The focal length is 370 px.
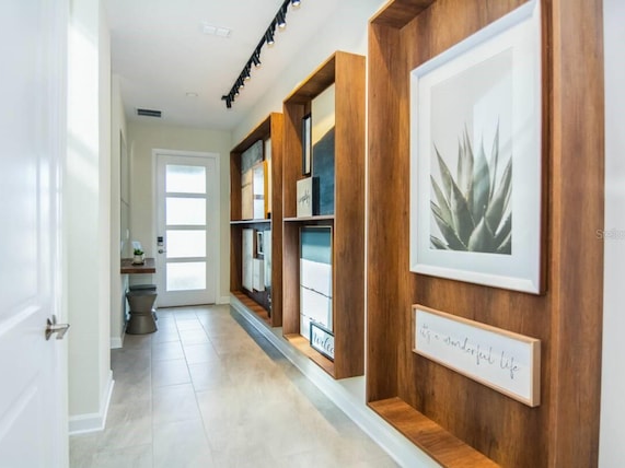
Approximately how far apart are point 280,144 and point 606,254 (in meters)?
2.47

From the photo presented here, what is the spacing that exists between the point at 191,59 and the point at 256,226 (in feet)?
5.82

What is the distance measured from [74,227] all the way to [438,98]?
217cm

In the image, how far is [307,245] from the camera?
2703 mm

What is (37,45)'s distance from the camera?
1.17 meters

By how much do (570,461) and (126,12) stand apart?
3.36 meters

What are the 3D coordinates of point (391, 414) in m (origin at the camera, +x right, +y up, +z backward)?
(0.35, -0.81, -1.64)

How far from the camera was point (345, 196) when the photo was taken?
6.77ft

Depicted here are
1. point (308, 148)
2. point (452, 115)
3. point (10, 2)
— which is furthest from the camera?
point (308, 148)

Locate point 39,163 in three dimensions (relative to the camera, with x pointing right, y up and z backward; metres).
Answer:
(-0.91, 0.24, -1.20)

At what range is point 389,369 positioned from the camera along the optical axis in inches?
70.3

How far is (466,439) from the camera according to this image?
1.43 m

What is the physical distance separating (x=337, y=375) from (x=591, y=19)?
185 cm

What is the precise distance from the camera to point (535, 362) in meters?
1.14

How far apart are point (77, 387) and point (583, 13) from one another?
2979 millimetres

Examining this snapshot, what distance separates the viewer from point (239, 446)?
2.06m

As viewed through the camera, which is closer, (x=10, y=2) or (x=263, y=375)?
(x=10, y=2)

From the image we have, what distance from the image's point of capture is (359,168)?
2.10 m

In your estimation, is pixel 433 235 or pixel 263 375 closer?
pixel 433 235

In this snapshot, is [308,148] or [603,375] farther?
[308,148]

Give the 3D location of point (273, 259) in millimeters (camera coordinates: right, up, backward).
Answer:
(-342, -221, -3142)

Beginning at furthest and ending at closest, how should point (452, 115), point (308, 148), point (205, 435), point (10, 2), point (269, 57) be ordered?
point (269, 57)
point (308, 148)
point (205, 435)
point (452, 115)
point (10, 2)

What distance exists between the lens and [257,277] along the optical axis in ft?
12.9
